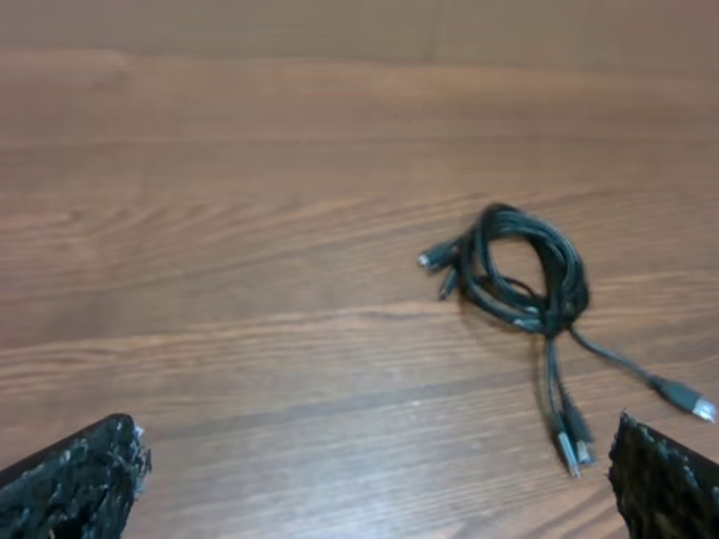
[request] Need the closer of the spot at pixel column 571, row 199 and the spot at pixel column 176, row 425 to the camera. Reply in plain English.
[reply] That would be the spot at pixel column 176, row 425.
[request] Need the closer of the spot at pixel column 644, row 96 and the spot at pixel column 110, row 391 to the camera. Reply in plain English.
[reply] That would be the spot at pixel column 110, row 391.
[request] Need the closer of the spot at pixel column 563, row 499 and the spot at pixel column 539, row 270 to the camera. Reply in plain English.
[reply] That would be the spot at pixel column 563, row 499.
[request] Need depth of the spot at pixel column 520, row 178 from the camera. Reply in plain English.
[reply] Roughly 51.5 cm.
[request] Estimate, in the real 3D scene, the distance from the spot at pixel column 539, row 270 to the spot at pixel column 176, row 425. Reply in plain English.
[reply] I'd say 32.0 cm.
